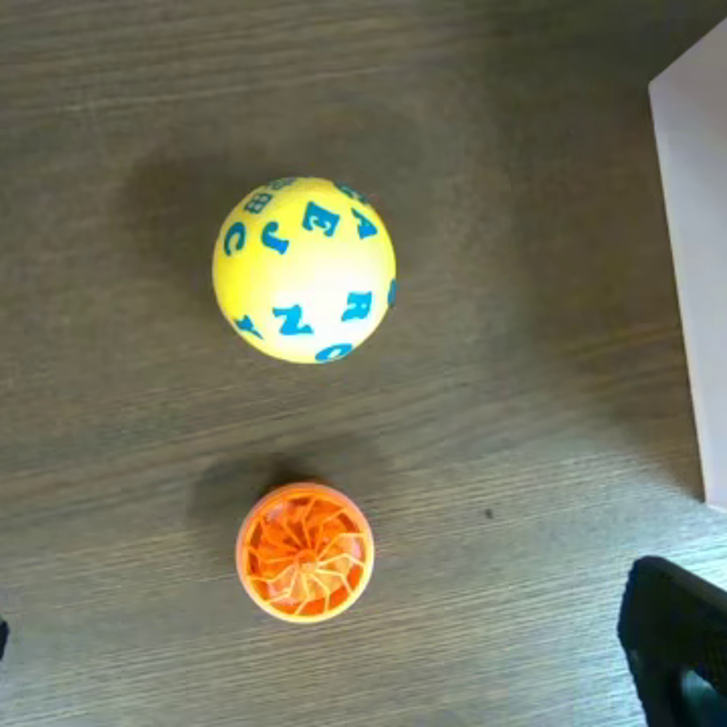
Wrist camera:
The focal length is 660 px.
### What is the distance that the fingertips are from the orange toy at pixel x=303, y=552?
15 centimeters.

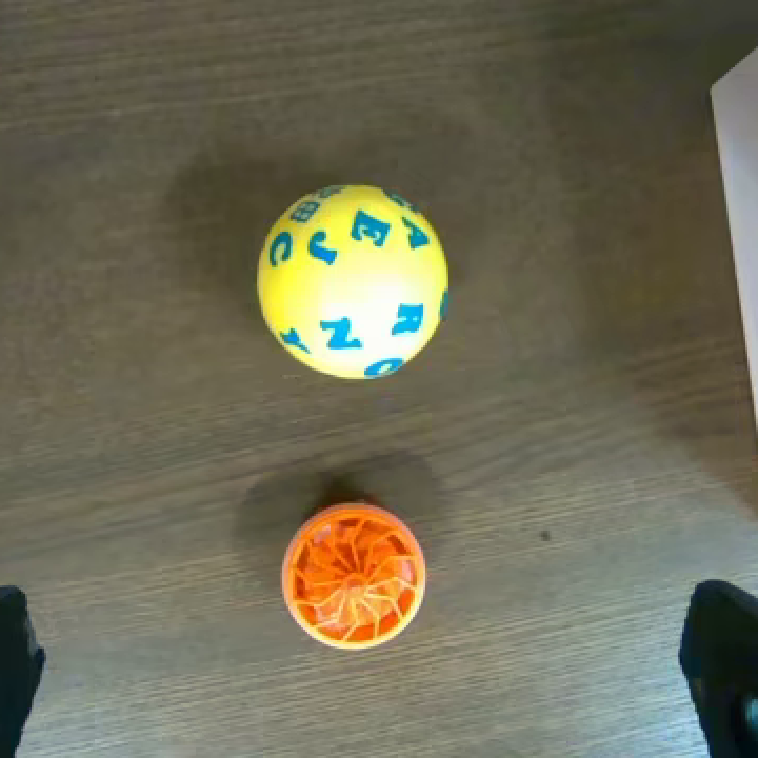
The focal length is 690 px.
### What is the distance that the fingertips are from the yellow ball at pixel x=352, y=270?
13 centimeters.

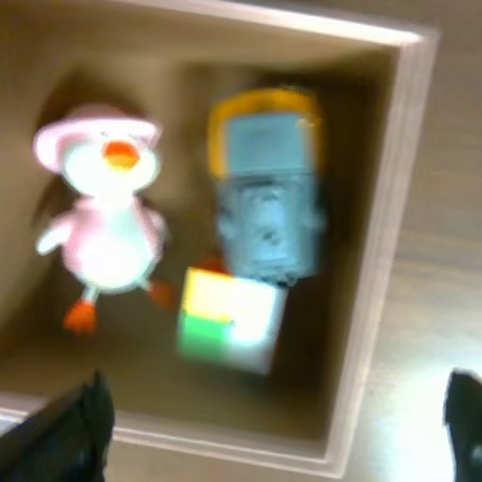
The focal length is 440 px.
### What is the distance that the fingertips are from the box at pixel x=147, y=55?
24 centimeters.

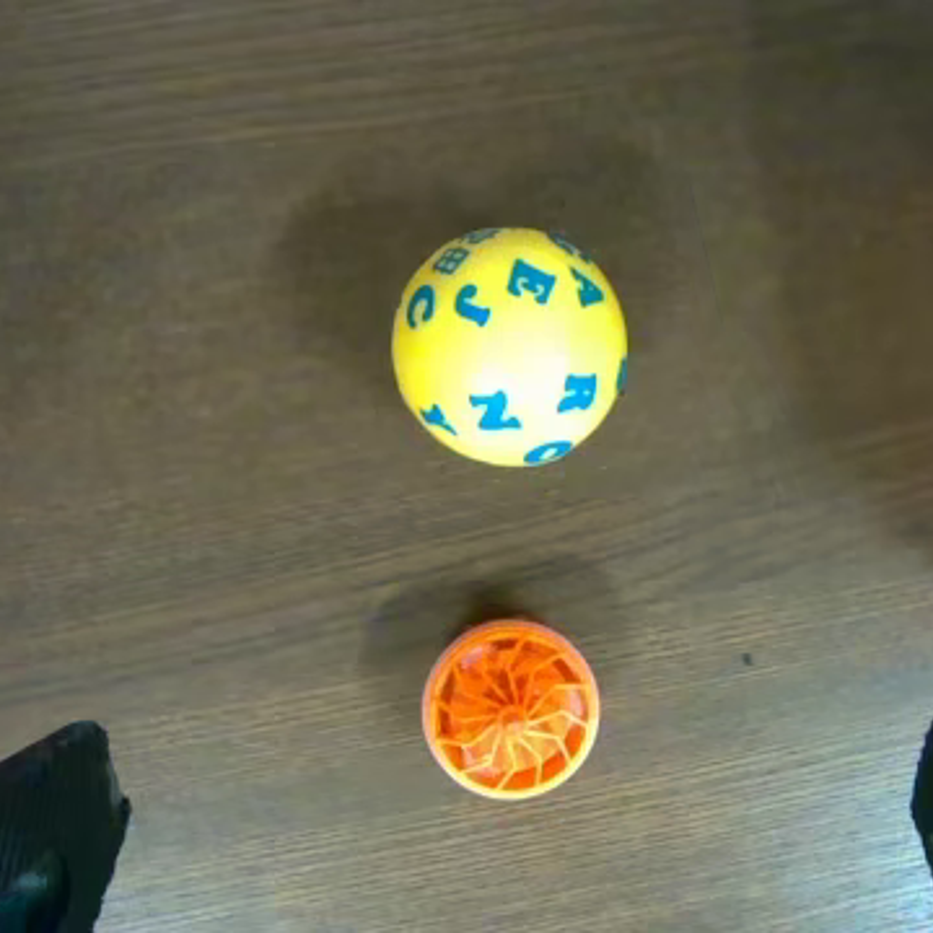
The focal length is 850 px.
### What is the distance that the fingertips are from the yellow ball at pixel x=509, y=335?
13 centimeters.

